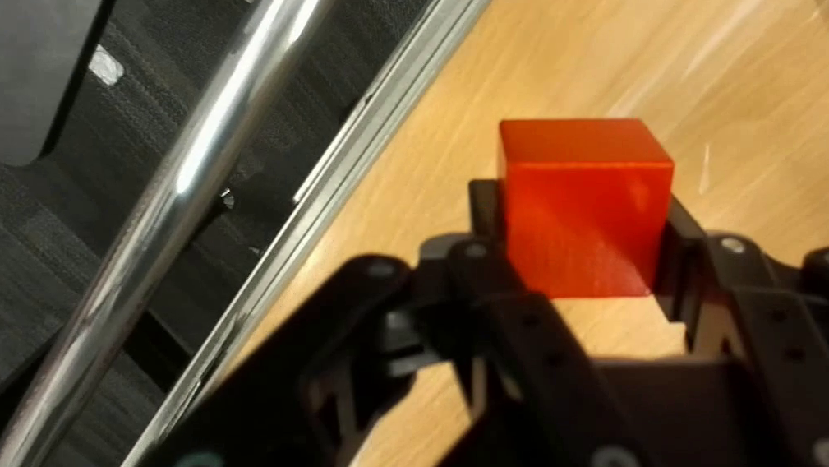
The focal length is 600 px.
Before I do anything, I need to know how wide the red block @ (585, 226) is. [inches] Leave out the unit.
1.5
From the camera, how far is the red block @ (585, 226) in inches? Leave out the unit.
5.5
